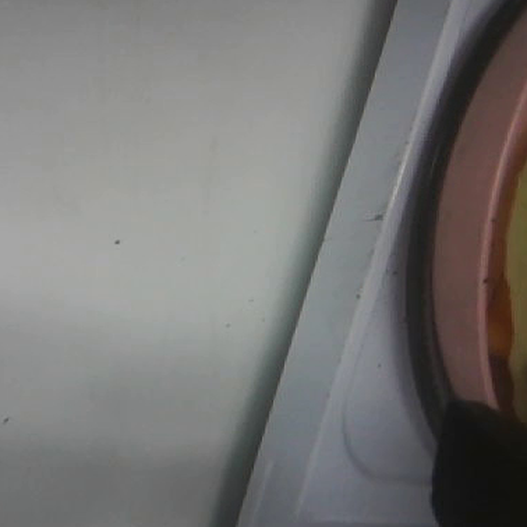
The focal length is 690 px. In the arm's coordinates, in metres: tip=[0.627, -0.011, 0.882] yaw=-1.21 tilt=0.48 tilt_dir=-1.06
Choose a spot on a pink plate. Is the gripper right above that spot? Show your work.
Pink plate: at (506, 126)
Spot straight below the gripper: (14, 267)
Offset right in the image: about 0.134 m
Offset up in the image: about 0.048 m
Image right, in the arm's axes = (cos(yaw), sin(yaw)) = (cos(-1.21), sin(-1.21)) = (0.353, -0.936)
Image up, in the arm's axes = (-sin(yaw), cos(yaw)) = (0.936, 0.353)
Move = offset right * image right + offset up * image up = 0.134 * (0.353, -0.936) + 0.048 * (0.936, 0.353) = (0.092, -0.108) m
New position = tip + move = (0.627, -0.011) + (0.092, -0.108) = (0.719, -0.119) m
Length of the move = sqrt(0.092^2 + (-0.108)^2) = 0.142 m
Lined up (within 0.02 m)? 0.142 >= 0.02, so no
